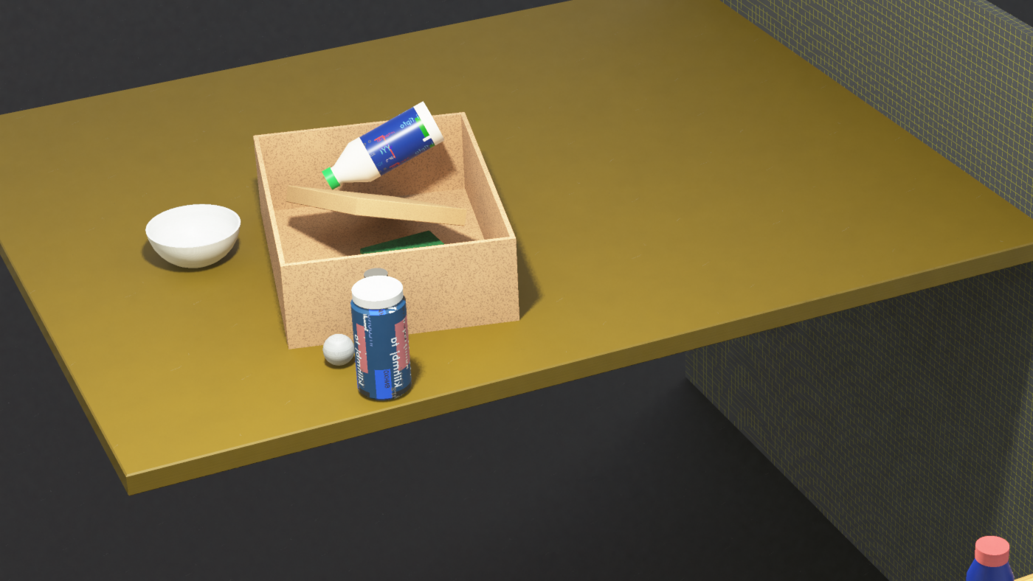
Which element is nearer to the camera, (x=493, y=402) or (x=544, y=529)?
(x=544, y=529)

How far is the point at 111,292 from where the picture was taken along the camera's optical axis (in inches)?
124.45

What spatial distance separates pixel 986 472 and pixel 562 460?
0.960m

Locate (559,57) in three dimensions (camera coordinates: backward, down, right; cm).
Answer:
(-379.9, -37.5, 7.0)

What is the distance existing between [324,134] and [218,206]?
183 millimetres

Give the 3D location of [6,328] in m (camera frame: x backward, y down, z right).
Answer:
(-4.758, 0.077, -1.030)

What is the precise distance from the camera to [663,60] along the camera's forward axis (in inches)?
148.63

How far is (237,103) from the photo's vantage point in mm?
3690

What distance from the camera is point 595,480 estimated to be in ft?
13.743

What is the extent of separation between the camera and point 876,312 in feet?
12.212

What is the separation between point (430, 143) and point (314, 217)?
206 millimetres

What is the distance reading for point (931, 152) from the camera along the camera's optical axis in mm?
3439

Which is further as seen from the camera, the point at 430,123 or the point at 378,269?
the point at 430,123

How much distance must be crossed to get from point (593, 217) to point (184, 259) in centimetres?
57.2

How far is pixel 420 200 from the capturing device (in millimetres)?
3361

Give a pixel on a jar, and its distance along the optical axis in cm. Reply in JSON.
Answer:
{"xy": [381, 338], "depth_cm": 284.0}

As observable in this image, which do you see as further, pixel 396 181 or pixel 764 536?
pixel 764 536

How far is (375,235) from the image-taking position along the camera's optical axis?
327.0 centimetres

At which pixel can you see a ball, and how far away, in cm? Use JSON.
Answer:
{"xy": [339, 349], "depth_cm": 294.3}
